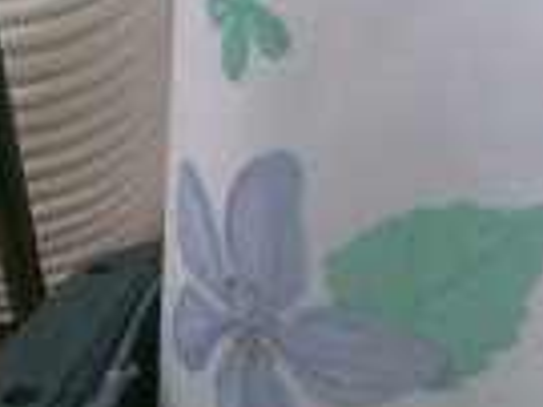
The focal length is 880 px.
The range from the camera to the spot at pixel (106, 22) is 148 millimeters.
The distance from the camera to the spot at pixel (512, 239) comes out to 47 millimeters.
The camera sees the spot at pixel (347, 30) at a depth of 47 millimeters.
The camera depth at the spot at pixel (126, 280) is 82 millimeters.
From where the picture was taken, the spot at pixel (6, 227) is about 147 millimeters away.
